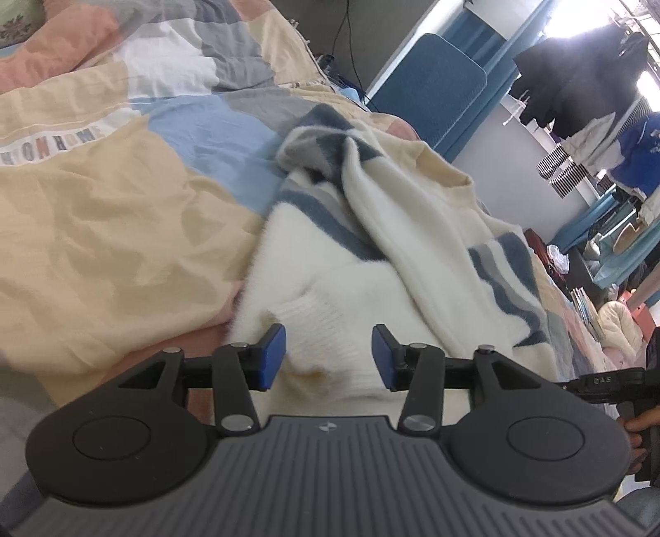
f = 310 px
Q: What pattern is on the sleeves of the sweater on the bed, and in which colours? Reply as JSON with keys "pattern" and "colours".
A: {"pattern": "stripes", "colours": ["blue", "grey"]}
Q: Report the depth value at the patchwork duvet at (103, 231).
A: I'd say 16.9 centimeters.
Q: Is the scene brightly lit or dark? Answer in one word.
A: Bright
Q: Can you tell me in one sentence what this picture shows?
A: A black gripper with blue-tipped fingers is held over a fuzzy cream sweater with blue and grey stripes lying on a multicoloured bedspread, with clothes hanging in the background.
